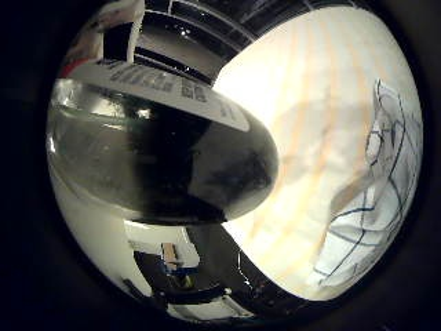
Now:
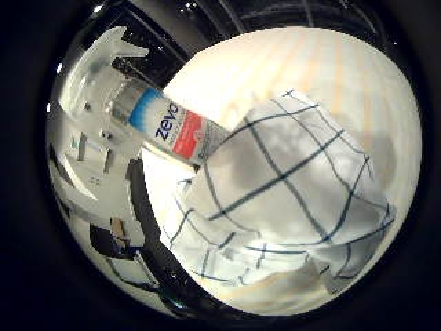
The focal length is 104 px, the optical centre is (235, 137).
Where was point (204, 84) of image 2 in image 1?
[266, 91]
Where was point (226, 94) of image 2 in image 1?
[315, 94]
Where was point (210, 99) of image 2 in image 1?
[293, 105]
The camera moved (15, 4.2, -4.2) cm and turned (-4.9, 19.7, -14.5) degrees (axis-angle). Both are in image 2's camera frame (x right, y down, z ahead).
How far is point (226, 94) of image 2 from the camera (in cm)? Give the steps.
Same point in image 1: (315, 94)
Lens distortion: too large to triangulate
Depth ~ 27.0 cm
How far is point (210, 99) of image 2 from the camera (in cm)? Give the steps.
Same point in image 1: (293, 105)
Lens distortion: too large to triangulate
Depth ~ 29.6 cm
